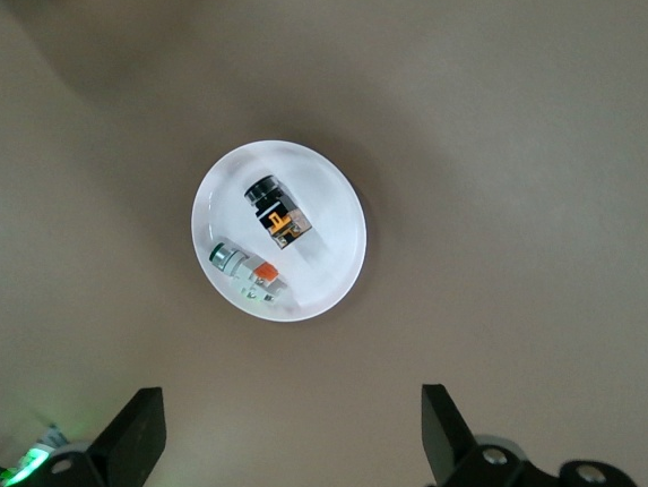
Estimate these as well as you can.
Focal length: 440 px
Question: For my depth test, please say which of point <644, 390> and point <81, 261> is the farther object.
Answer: Point <81, 261>.

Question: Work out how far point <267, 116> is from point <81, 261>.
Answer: Approx. 29.5 cm.

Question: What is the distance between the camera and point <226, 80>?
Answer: Approx. 43.2 cm.

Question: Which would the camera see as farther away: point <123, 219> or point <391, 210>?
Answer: Point <123, 219>.

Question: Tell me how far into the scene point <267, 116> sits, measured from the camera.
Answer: Approx. 43.0 cm.

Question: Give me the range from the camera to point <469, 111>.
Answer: Approx. 38.4 cm.

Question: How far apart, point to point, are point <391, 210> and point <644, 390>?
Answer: Approx. 28.2 cm.

